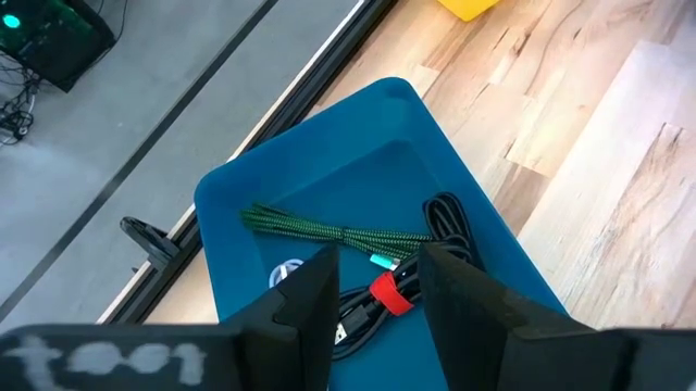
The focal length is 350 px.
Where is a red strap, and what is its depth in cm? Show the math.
Pixel: (383, 288)
Edge pixels: (378, 278), (402, 314)
Apparent size = sqrt((402 - 378)**2 + (314 - 278)**2) = 43 px
Actual size ~ 3.0 cm
Distance from the camera = focal length * actual size / apparent size = 350 * 3.0 / 43 = 24.4 cm
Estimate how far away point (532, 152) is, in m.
0.277
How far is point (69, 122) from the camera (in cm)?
194.3
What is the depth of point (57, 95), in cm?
208.5
